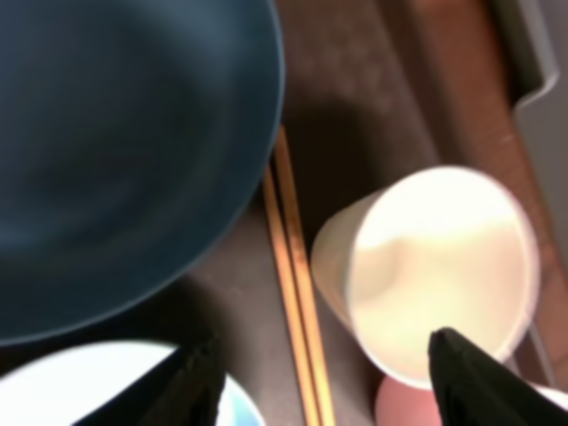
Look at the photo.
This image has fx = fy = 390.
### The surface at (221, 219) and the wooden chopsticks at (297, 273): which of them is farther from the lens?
The wooden chopsticks at (297, 273)

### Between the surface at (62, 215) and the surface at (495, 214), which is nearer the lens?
The surface at (495, 214)

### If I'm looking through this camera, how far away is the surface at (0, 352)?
6.9 inches

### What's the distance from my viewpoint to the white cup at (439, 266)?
6.9 inches

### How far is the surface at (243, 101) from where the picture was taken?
6.8 inches

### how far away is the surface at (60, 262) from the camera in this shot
6.8 inches

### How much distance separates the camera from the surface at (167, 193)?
7.4 inches

